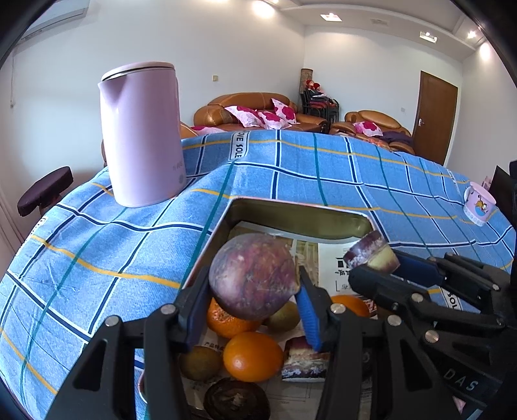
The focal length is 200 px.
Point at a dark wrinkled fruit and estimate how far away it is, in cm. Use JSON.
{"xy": [252, 276], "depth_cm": 9.0}
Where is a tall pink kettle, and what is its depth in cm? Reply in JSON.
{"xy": [139, 94], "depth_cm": 18.5}
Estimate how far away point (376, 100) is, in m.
2.82
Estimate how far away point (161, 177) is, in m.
0.27
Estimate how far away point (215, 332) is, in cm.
12.0
